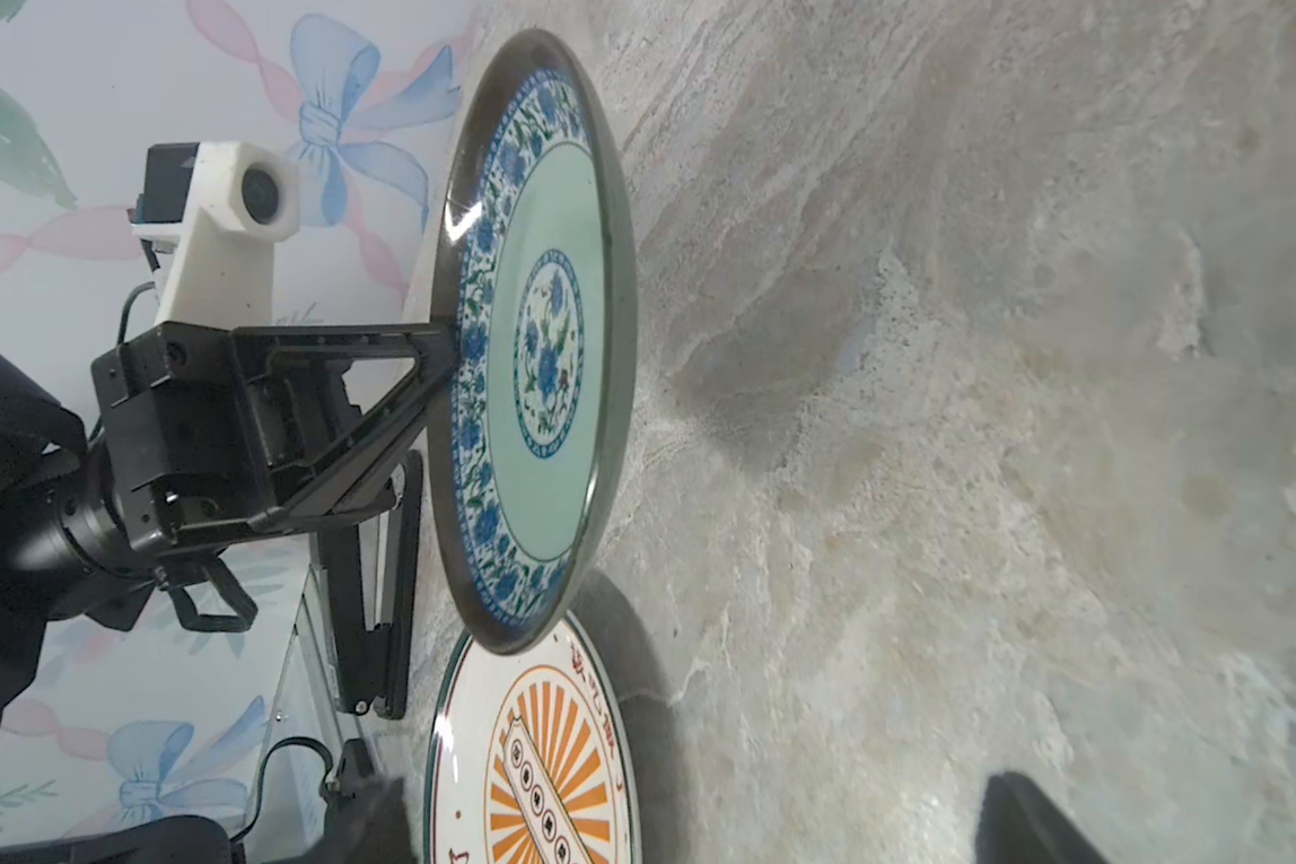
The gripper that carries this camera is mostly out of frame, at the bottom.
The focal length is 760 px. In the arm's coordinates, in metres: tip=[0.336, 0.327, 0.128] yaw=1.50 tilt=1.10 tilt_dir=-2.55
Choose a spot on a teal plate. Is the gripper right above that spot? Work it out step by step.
Teal plate: at (542, 338)
Where the gripper would land: (1100, 757)
Offset right in the picture ≈ -0.096 m
Offset up in the picture ≈ 0.096 m
Picture right, in the arm's axes = (cos(yaw), sin(yaw)) = (cos(1.50), sin(1.50)) = (0.071, 0.997)
Picture up, in the arm's axes = (-sin(yaw), cos(yaw)) = (-0.997, 0.071)
Move = offset right * picture right + offset up * picture up = -0.096 * (0.071, 0.997) + 0.096 * (-0.997, 0.071) = (-0.103, -0.089) m
Target = tip + move = (0.336, 0.327) + (-0.103, -0.089) = (0.233, 0.238) m
Distance to move = sqrt((-0.103)^2 + (-0.089)^2) = 0.136 m
Lined up (within 0.02 m)? 0.136 >= 0.02, so no
